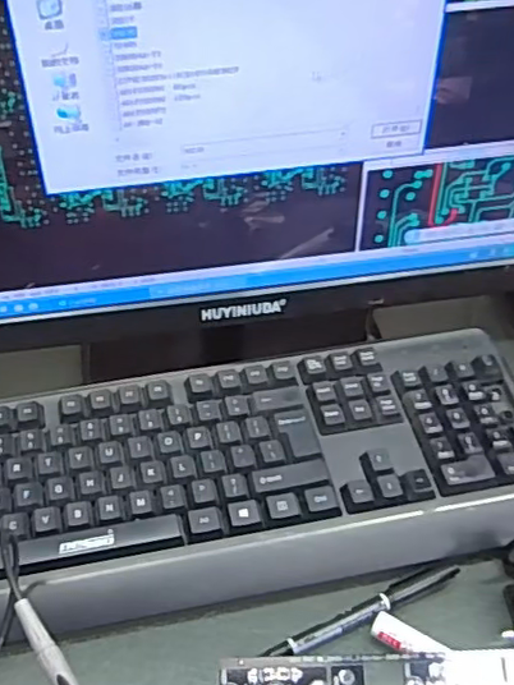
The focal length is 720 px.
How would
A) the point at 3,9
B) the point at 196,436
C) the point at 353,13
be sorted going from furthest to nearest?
the point at 196,436 > the point at 353,13 > the point at 3,9

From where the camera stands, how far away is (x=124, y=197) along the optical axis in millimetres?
430

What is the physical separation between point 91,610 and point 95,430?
0.11 metres

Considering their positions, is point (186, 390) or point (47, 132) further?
point (186, 390)

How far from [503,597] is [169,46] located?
36.0 centimetres

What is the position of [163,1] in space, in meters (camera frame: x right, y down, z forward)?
(-0.048, -0.166, 0.378)

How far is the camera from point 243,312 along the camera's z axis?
0.49 meters

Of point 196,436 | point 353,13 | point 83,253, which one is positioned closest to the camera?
point 353,13

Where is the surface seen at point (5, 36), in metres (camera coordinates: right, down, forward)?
(-0.126, -0.150, 0.371)

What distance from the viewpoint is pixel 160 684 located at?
0.38m

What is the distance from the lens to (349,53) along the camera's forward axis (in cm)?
41.3

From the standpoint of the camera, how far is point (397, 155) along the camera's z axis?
45.3 centimetres

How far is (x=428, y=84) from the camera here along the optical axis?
1.412 ft

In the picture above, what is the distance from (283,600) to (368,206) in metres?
0.24

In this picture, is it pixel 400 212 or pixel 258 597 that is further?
pixel 400 212

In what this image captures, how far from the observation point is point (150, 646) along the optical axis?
394 millimetres

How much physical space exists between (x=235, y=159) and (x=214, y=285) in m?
0.08

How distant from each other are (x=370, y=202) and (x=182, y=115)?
128 millimetres

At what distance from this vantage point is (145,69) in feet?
1.29

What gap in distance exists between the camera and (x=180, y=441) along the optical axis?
1.476ft

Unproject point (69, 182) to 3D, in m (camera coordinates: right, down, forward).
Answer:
(-0.108, -0.090, 0.419)

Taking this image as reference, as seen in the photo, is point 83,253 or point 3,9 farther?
point 83,253

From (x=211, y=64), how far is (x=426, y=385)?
0.24m
